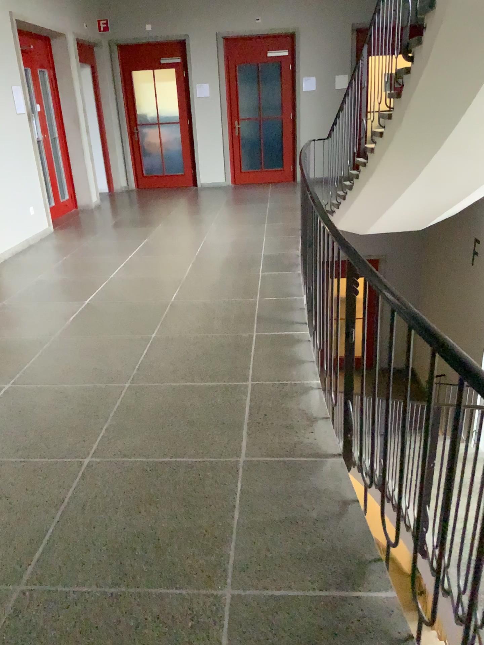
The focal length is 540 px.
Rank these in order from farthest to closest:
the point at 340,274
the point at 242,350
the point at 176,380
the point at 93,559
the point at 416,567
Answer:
the point at 242,350 → the point at 176,380 → the point at 340,274 → the point at 93,559 → the point at 416,567

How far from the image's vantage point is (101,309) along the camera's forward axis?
4.08 metres

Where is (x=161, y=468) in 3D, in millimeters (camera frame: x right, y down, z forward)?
(-340, 654, 2287)

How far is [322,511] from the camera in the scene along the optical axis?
6.60 ft

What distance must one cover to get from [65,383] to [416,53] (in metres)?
3.10

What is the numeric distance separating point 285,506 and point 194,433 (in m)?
0.65

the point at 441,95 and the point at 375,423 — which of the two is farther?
the point at 441,95

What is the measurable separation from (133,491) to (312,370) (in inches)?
51.0

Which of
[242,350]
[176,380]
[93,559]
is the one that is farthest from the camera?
[242,350]

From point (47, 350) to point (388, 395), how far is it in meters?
2.38

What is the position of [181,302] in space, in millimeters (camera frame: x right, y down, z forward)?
(-461, -102, 4156)

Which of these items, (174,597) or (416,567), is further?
(174,597)

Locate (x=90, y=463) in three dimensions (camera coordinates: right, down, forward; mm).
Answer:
(-654, 646, 2334)

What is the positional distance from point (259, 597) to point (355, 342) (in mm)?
891

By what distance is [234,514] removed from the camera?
6.63 feet

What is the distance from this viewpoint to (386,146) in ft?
15.0

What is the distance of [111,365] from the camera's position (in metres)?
3.21

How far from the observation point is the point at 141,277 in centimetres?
477

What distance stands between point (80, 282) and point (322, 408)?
112 inches

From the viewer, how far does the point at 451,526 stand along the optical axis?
207 centimetres

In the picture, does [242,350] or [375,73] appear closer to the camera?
[242,350]

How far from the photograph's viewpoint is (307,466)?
2.26m

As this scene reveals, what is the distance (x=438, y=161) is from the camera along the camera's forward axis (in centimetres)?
450
